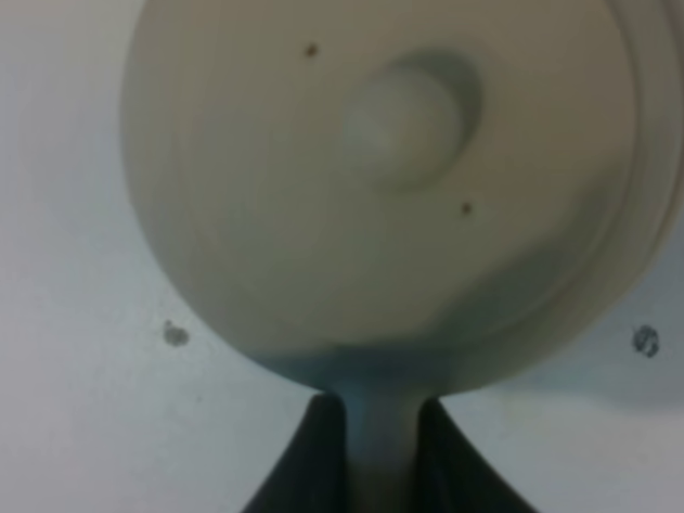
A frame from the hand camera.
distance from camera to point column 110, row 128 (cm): 16
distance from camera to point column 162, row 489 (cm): 18
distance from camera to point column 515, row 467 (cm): 16
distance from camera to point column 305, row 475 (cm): 9
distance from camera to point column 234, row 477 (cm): 17
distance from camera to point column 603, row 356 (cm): 16
